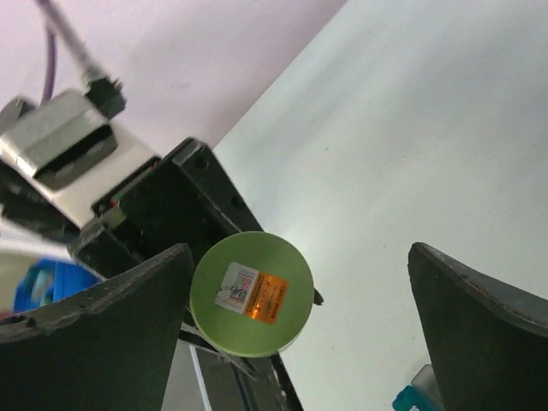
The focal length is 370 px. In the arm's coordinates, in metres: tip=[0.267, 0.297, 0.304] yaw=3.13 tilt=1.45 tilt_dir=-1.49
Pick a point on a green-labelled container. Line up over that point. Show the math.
Green-labelled container: at (252, 288)
Spot straight below the gripper: (474, 350)
Error right in the image ≈ -0.019 m
Error up in the image ≈ -0.015 m, after correcting for the viewing angle (in raw pixels, the point is above the landing spot)
Image right, in the arm's axes = (cos(yaw), sin(yaw)) = (cos(3.13), sin(3.13)) = (-1.000, 0.012)
Image up, in the arm's axes = (-sin(yaw), cos(yaw)) = (-0.012, -1.000)
Move = error right × image right + error up × image up = -0.019 × (-1.000, 0.012) + (-0.015) × (-0.012, -1.000) = (0.019, 0.015) m
New position = tip + move = (0.267, 0.297) + (0.019, 0.015) = (0.286, 0.312) m
Length of the move = √(0.019² + 0.015²) = 0.024 m
Lined up before the move (within 0.02 m)? 0.024 ≥ 0.02, so no
